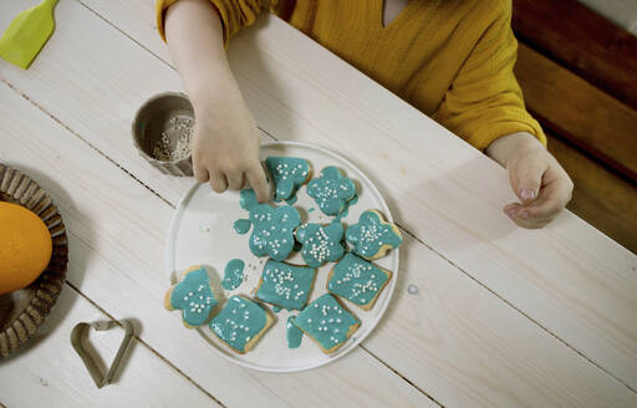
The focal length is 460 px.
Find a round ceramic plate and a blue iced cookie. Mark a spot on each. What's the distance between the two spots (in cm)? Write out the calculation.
Round ceramic plate: at (224, 244), depth ~ 51.1 cm
Blue iced cookie: at (327, 322), depth ~ 48.4 cm
Gap across the image ~ 14.0 cm
Depth gap = 51.1 - 48.4 = 2.7 cm
Total distance = sqrt(gap across the image**2 + depth gap**2) = sqrt(14.0**2 + 2.7**2) = 14.3 cm
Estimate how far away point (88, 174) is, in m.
0.534
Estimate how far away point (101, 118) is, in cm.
54.4
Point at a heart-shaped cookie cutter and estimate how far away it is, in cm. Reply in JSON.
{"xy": [90, 360], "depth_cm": 49.1}
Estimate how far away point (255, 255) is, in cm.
50.9
